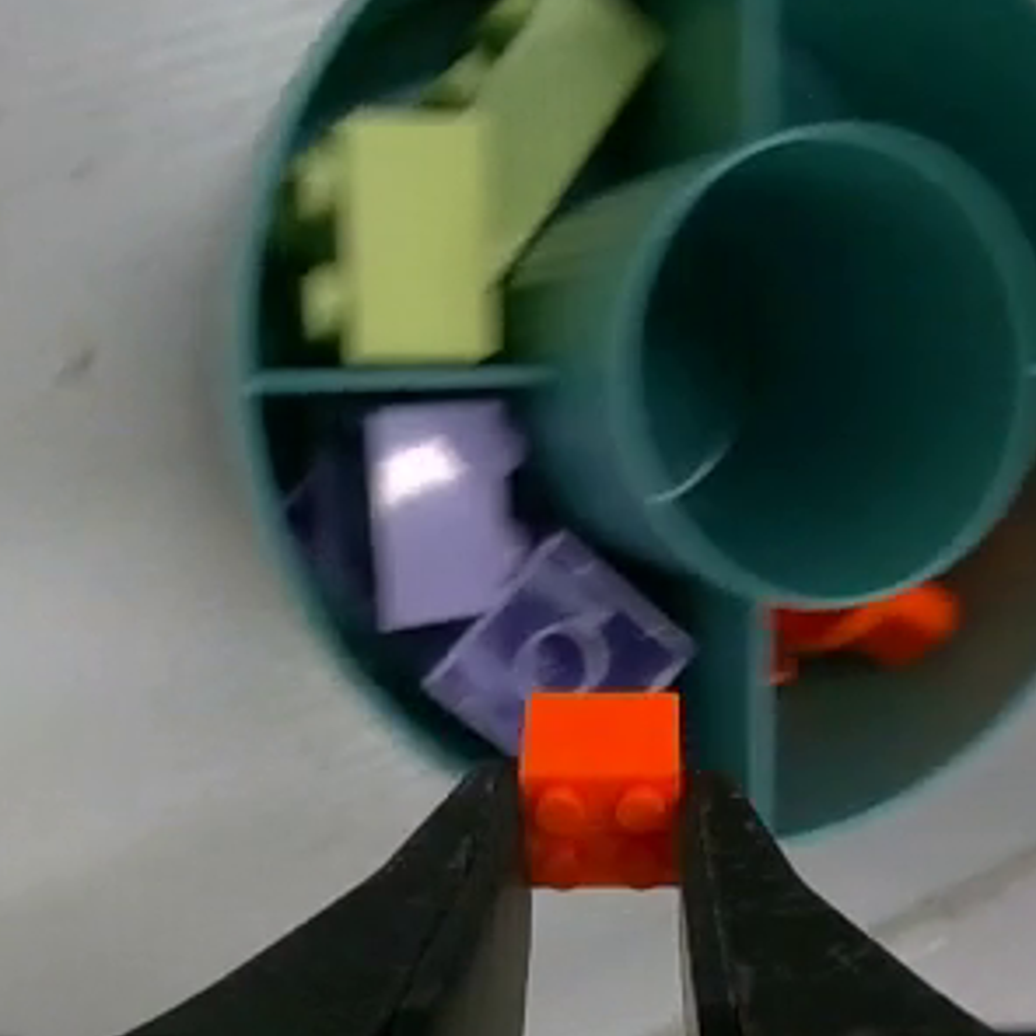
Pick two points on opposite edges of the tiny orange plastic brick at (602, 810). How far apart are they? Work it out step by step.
True size ≈ 2.0 cm
Opposite edges: (602, 694), (602, 883)
Size in pixels = 883 − 694 = 189 px
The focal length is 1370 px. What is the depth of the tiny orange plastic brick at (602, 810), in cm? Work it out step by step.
Depth = focal length × true size ÷ size in pixels = 1370 × 2.0 ÷ 189 = 14.5 cm
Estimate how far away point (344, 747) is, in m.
0.284
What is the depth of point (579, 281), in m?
0.182
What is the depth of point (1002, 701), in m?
0.232
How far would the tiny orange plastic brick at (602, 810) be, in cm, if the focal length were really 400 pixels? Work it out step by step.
Depth = focal length × true size ÷ size in pixels = 400 × 2.0 ÷ 189 = 4.2 cm
